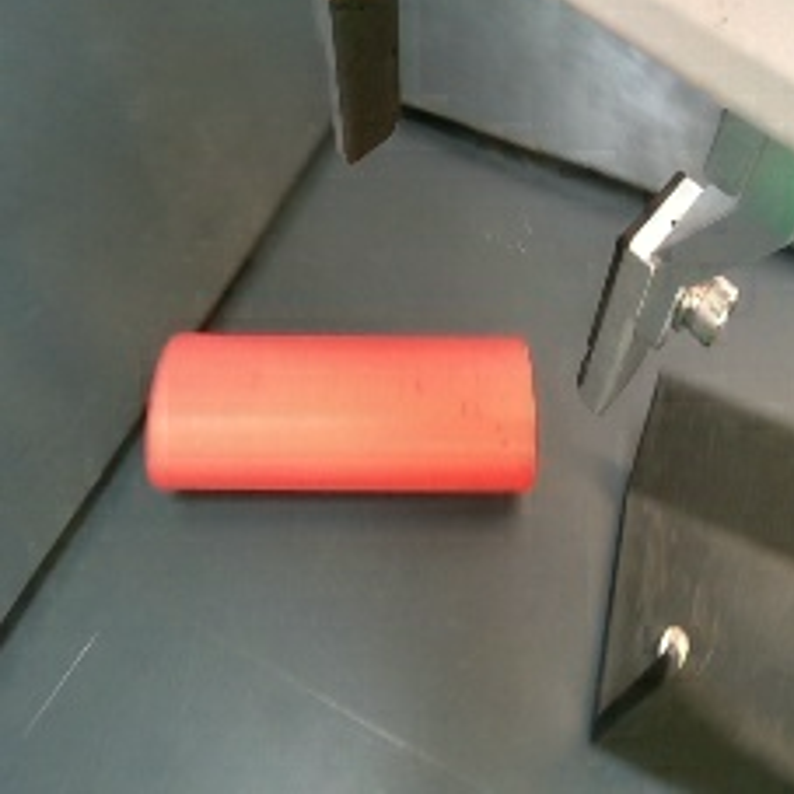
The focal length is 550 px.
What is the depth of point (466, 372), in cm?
22.1
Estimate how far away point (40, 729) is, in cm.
19.0
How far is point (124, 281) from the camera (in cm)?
24.1
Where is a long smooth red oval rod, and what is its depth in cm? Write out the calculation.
Pixel: (229, 414)
Opposite edges: (148, 412), (533, 412)
Size in pixels = 533 − 148 = 385 px
Actual size ≈ 14.9 cm
Depth = focal length × actual size / size in pixels = 550 × 14.9 / 385 = 21.3 cm
